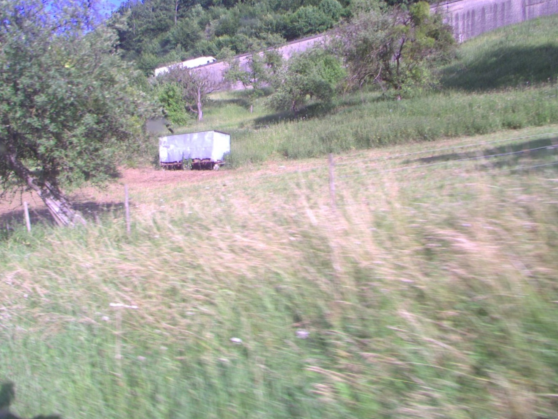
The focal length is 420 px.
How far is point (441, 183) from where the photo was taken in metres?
10.8

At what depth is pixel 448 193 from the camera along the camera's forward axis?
897 centimetres

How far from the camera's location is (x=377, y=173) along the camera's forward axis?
15.4 m

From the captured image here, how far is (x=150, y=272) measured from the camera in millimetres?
4941

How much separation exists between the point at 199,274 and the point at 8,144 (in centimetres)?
760

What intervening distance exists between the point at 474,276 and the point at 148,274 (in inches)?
138

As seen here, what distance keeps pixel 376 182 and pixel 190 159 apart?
58.5ft

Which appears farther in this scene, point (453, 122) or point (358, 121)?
point (358, 121)

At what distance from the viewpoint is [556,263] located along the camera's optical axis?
3.67 m

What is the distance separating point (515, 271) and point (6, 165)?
12.0 m

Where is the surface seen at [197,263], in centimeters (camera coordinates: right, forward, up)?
(-97, 486, -61)

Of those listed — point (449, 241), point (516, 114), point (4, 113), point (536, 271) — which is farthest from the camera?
point (516, 114)

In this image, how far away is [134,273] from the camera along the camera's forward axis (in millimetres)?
4889

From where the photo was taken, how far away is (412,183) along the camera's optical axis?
12.0m

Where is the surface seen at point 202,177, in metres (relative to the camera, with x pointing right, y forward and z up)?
(-4.70, 25.22, 1.87)

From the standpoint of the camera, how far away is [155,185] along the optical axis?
24.0 m

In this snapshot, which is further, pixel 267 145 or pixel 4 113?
pixel 267 145

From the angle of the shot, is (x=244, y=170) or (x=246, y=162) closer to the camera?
(x=244, y=170)

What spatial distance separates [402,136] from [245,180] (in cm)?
965

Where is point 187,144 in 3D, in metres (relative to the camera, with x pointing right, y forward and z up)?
(-6.42, 28.69, 4.34)

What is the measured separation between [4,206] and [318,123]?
21241mm

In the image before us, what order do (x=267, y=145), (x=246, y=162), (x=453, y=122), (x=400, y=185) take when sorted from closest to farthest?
(x=400, y=185) → (x=453, y=122) → (x=246, y=162) → (x=267, y=145)

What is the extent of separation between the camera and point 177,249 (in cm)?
560
